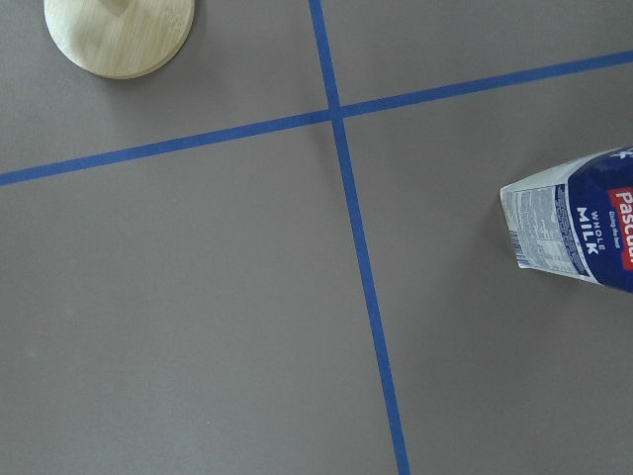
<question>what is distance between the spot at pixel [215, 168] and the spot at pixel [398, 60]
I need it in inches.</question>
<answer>7.2 in</answer>
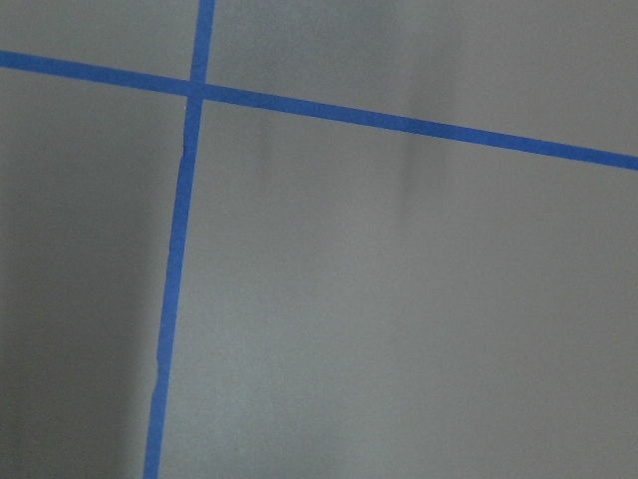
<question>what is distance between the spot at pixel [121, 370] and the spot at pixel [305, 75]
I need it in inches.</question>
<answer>9.2 in</answer>
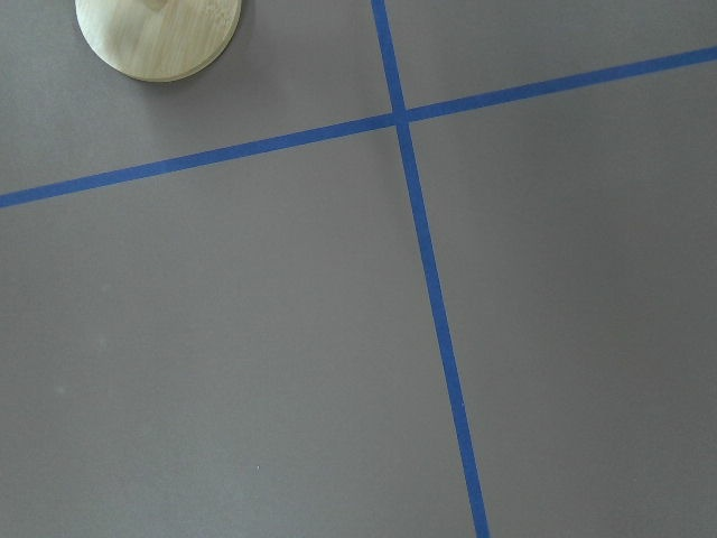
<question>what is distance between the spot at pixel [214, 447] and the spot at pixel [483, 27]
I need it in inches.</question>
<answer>15.1 in</answer>
